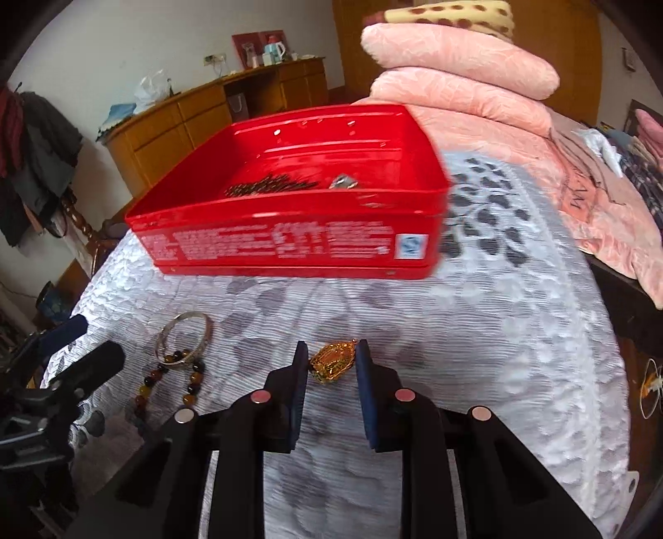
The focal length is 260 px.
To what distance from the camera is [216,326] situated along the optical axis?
0.161m

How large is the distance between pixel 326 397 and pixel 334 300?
0.063 m

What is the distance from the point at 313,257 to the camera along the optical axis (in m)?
0.161

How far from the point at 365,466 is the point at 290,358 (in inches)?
2.91

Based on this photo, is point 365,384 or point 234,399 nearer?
point 365,384

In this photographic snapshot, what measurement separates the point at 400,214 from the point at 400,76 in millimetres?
818

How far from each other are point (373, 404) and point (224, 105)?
75.55 inches

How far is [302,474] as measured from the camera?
9.9 cm

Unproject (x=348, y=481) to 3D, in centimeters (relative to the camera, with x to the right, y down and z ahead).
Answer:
(0.8, 9.5, 9.4)

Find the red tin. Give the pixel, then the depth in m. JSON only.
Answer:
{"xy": [290, 245], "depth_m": 0.155}

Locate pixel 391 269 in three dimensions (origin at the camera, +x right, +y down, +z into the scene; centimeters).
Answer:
(3.8, -0.8, 15.9)

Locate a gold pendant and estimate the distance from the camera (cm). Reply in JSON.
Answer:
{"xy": [331, 364], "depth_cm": 11.8}

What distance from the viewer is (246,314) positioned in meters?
0.166

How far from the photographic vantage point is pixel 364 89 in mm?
3008

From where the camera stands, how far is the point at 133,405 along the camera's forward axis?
0.408 feet

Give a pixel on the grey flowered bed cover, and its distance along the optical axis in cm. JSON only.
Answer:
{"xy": [517, 332], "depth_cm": 12.7}

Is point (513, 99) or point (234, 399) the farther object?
point (513, 99)

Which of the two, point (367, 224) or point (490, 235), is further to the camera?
point (490, 235)

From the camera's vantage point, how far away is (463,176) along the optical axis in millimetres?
245

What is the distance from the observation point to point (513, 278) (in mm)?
152
